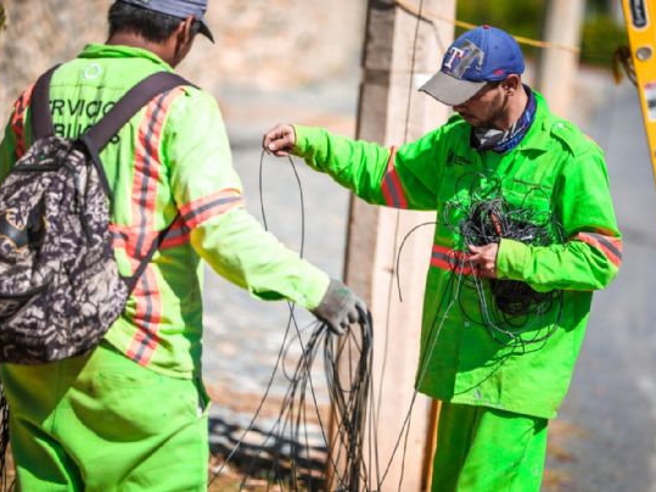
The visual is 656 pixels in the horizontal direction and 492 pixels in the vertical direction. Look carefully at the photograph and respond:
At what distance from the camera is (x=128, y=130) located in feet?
17.9

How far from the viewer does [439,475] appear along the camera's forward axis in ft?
23.0

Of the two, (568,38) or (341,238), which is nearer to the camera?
(341,238)

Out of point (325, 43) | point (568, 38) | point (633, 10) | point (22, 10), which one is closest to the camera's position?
point (633, 10)

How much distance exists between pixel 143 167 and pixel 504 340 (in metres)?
1.61

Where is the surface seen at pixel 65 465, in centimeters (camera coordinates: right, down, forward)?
(-71, 59, 582)

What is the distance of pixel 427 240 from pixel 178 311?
10.7 feet

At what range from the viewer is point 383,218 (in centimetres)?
872

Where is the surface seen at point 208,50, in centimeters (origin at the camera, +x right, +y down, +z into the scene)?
(-141, -230, 2537)

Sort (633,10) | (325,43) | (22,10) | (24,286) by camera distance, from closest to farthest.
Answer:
1. (24,286)
2. (633,10)
3. (22,10)
4. (325,43)

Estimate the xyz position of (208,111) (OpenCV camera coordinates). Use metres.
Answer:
(-0.31, -0.35, 5.55)

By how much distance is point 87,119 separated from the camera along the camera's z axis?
5.54 metres

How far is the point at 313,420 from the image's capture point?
11293 mm

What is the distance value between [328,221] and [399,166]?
45.8 feet

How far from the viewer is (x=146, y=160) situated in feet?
17.9

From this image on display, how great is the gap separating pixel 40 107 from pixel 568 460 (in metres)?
6.85

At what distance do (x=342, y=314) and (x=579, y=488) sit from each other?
5.74 m

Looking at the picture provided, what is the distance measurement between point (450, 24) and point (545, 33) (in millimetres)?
14991

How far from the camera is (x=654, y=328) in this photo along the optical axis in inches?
734

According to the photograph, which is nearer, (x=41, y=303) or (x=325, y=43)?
(x=41, y=303)

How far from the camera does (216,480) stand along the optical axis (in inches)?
351

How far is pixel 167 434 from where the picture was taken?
5712 millimetres
